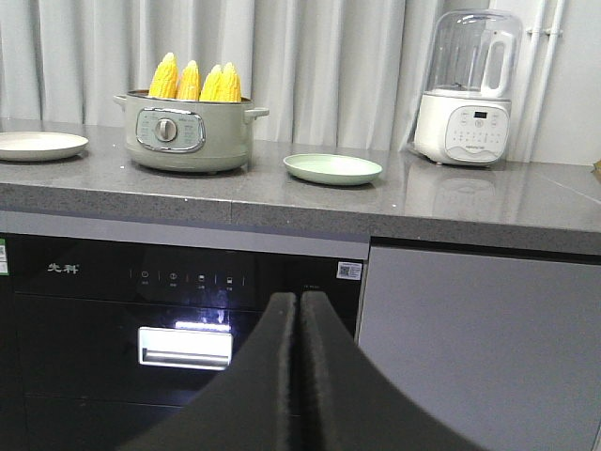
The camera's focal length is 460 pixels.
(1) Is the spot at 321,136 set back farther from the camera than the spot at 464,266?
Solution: Yes.
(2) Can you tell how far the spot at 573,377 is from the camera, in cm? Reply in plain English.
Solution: The depth of the spot at 573,377 is 84.9 centimeters.
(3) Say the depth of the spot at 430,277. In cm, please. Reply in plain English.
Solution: The depth of the spot at 430,277 is 77.1 centimeters.
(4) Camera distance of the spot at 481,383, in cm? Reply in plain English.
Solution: From the lens, the spot at 481,383 is about 83.2 centimeters away.
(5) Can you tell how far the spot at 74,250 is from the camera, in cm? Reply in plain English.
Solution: Seen from the camera, the spot at 74,250 lies at a depth of 77.3 centimeters.
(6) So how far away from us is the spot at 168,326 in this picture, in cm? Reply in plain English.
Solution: As far as I can tell, the spot at 168,326 is 81.6 centimeters from the camera.
